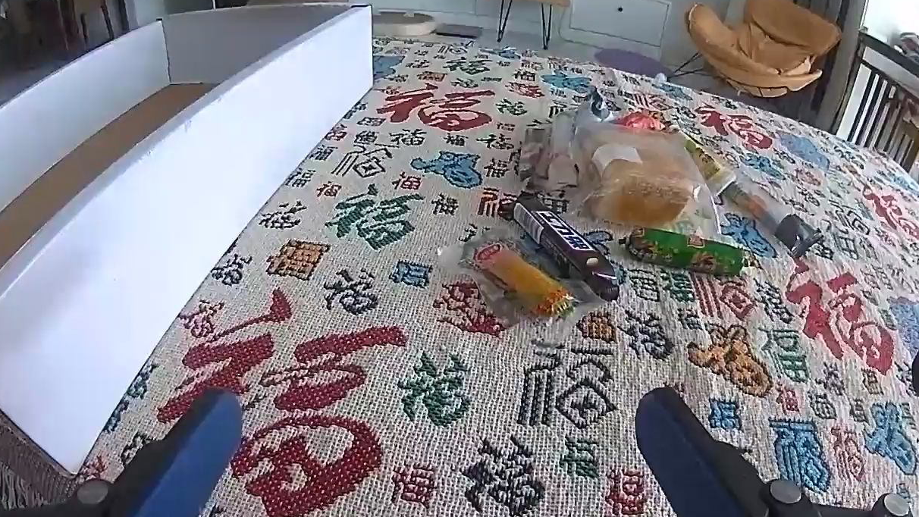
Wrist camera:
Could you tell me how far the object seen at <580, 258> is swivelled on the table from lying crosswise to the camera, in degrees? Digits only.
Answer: 64
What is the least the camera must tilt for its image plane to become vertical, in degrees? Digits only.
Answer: 41
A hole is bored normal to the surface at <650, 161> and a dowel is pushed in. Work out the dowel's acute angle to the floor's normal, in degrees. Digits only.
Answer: 8
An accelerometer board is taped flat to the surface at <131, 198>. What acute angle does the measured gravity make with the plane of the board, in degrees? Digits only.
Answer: 1
